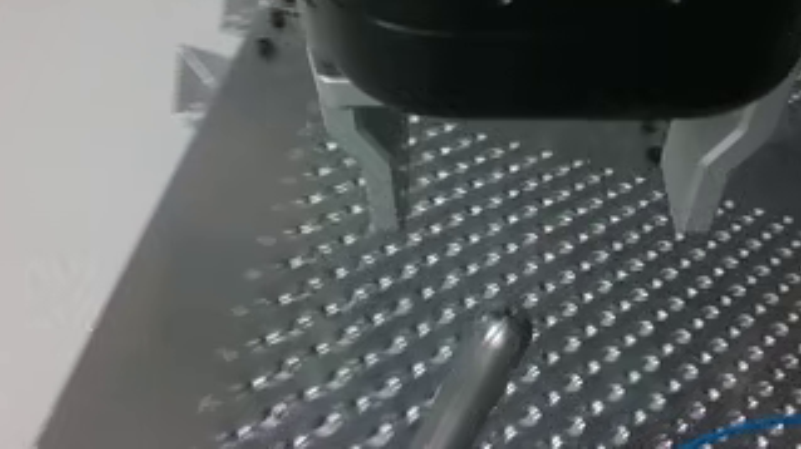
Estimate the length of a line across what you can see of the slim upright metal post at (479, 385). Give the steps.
Real size ~ 1.2 cm
Endpoints: (449, 369), (500, 397)
Size in pixels = sqrt((500 - 449)**2 + (397 - 369)**2) = 58 px
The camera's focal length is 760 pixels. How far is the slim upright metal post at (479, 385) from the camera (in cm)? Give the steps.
Depth = focal length * real size / size in pixels = 760 * 1.2 / 58 = 15.7 cm
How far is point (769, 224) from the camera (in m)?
0.47
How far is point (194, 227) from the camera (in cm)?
33.4
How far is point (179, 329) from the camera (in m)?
0.30
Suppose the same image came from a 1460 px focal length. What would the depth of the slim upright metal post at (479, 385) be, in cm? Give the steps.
Depth = focal length * real size / size in pixels = 1460 * 1.2 / 58 = 30.2 cm
